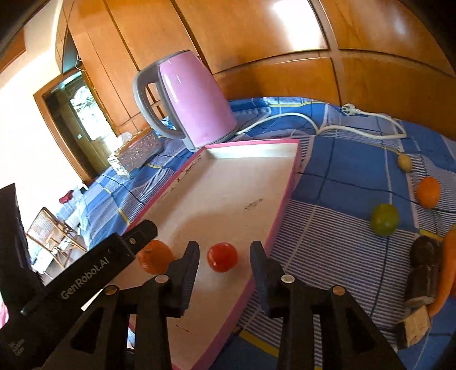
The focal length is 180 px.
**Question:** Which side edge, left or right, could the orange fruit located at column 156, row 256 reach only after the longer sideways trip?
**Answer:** Right.

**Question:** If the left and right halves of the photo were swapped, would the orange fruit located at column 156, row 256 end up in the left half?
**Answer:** No.

